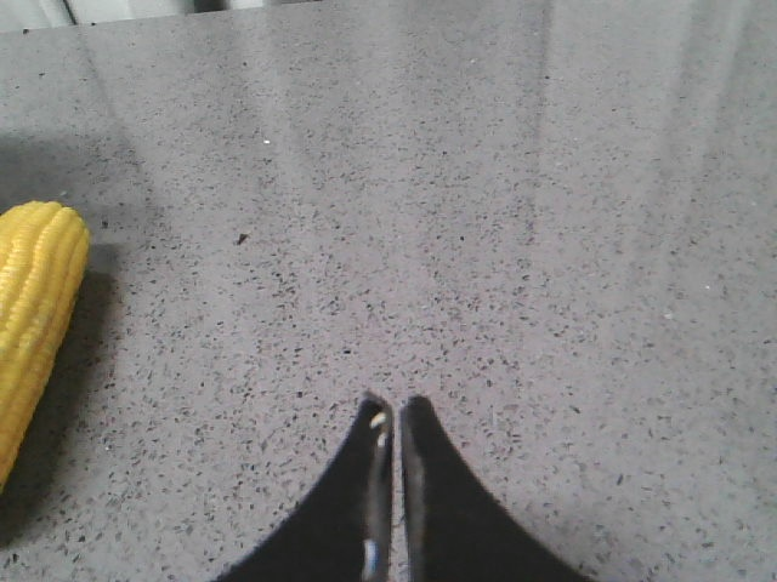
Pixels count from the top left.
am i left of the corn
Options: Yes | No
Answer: No
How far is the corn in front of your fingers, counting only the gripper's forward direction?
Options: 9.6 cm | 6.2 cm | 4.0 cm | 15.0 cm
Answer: 15.0 cm
